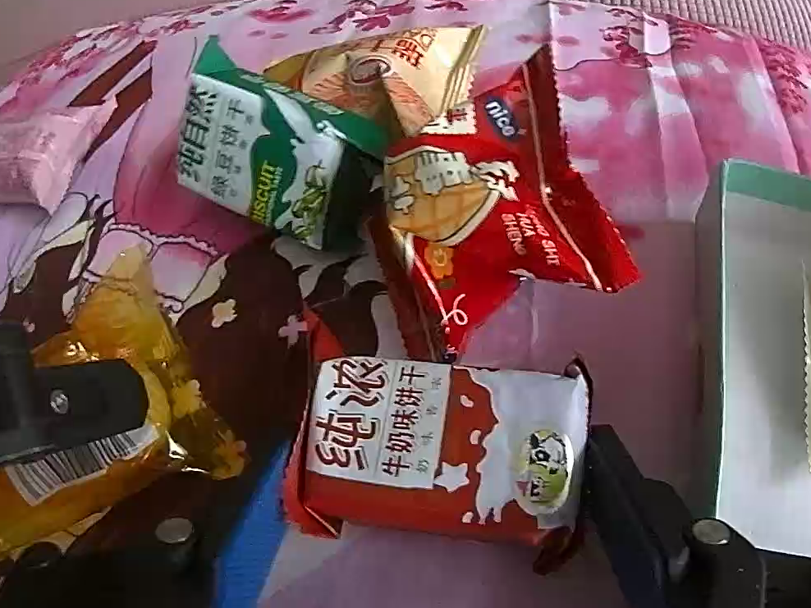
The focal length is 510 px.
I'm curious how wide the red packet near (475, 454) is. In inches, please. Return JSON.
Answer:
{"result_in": 1.5}
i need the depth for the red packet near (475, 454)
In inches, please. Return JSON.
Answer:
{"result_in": 4.1}
